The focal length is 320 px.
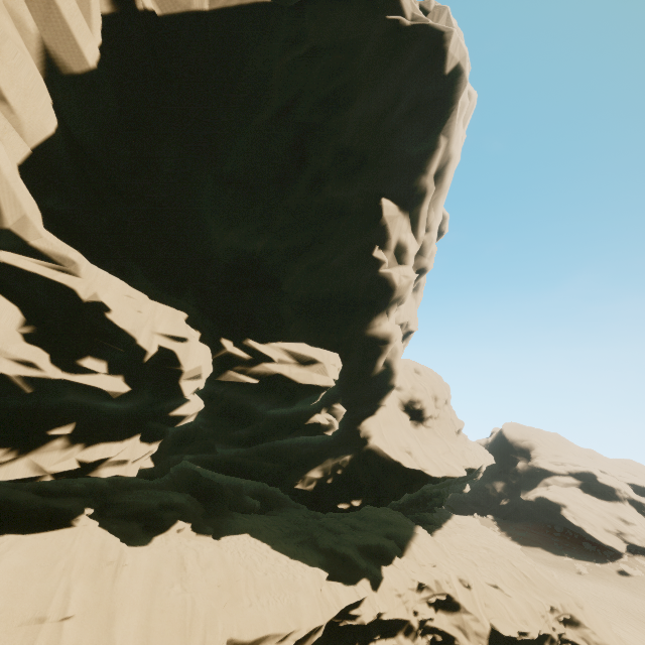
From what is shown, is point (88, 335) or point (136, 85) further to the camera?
point (136, 85)

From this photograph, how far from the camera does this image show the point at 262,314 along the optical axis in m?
17.5

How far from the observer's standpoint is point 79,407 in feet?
34.2

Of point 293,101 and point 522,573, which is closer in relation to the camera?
point 293,101

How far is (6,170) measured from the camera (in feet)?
24.2

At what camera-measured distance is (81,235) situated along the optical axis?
11.3m

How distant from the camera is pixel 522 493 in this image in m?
62.8

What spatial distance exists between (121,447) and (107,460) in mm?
508

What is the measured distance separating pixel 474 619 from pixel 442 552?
4.03 m

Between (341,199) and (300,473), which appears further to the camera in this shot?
(300,473)

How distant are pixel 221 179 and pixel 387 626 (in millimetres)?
24464

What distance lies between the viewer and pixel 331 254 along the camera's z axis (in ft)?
63.8

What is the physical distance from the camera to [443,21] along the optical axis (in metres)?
19.2

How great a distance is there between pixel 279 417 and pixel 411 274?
12772 millimetres

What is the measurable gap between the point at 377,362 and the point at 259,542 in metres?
12.9

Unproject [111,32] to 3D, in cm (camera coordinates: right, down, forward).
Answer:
(-720, -988, 1099)

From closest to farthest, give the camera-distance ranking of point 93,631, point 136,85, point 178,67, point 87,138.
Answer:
point 93,631, point 87,138, point 136,85, point 178,67

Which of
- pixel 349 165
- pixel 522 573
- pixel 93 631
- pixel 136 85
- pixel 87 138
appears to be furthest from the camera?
pixel 522 573

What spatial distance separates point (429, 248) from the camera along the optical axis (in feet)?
81.9

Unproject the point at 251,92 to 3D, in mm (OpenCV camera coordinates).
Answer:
(-3367, -10912, 15281)

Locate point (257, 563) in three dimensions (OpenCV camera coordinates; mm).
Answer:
(-3167, 11759, 15711)

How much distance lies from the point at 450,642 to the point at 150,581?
54.7 feet

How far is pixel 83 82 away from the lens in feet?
33.2
